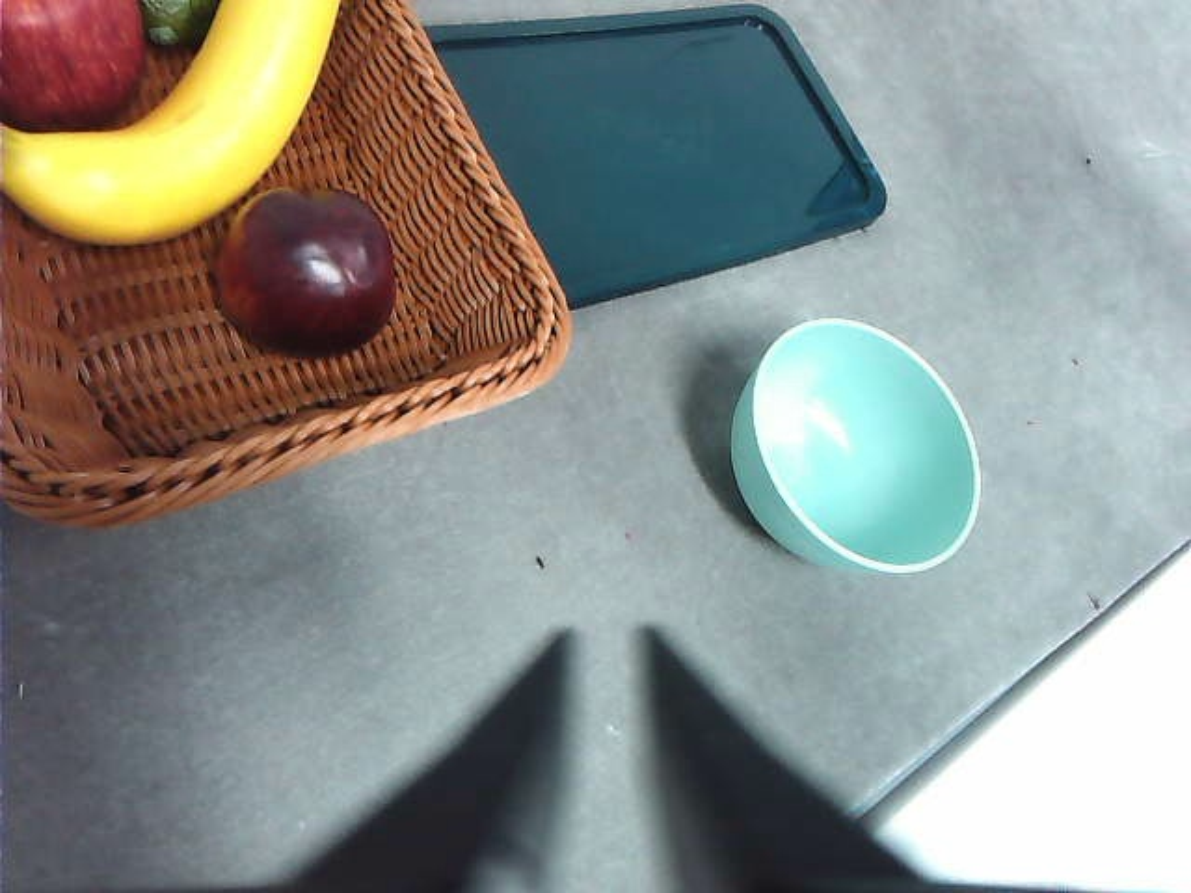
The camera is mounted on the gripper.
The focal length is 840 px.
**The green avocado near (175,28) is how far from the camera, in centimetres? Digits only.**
33.4

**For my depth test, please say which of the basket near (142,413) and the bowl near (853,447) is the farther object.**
bowl

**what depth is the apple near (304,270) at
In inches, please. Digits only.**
11.1

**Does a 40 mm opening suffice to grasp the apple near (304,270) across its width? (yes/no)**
No.

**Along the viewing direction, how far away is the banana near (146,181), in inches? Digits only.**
11.5

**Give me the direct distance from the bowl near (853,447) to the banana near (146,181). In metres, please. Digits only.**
0.336

